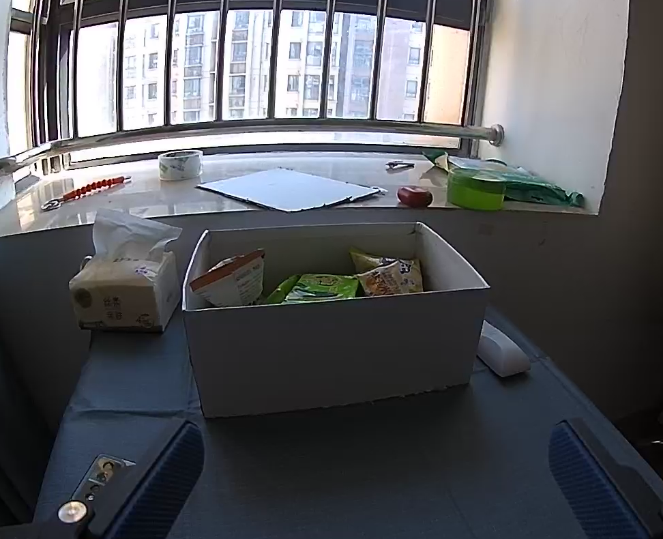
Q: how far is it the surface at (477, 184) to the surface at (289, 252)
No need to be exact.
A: 33 cm
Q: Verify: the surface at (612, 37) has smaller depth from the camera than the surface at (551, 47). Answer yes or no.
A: Yes
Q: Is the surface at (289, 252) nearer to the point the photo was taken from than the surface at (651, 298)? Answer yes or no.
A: Yes
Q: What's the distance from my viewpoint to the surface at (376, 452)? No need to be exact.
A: 35 cm
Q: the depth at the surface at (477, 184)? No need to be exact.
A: 65 cm
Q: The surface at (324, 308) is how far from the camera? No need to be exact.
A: 35 cm
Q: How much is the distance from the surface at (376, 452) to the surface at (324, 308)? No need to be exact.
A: 14 cm
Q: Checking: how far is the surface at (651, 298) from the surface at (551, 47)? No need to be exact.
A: 67 cm
